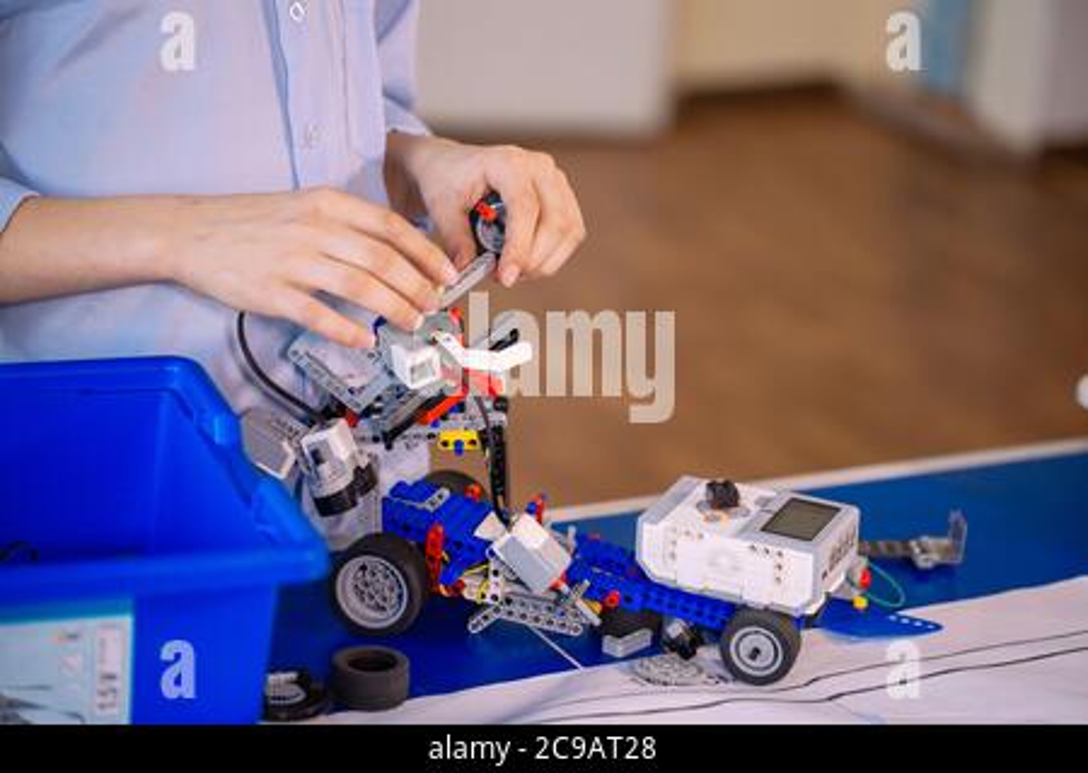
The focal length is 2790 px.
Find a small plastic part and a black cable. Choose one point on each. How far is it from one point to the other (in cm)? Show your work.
Small plastic part: at (670, 672), depth ≈ 145.8 cm
Black cable: at (267, 378), depth ≈ 153.6 cm
Offset in the image plane ≈ 26.8 cm
Depth offset = 153.6 − 145.8 = 7.8 cm
Total distance = √(offset in the image plane² + depth offset²) = √(26.8² + 7.8²) = 27.9 cm
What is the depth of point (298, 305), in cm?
137.9
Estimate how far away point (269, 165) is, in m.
1.520
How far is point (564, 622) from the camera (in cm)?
148.5
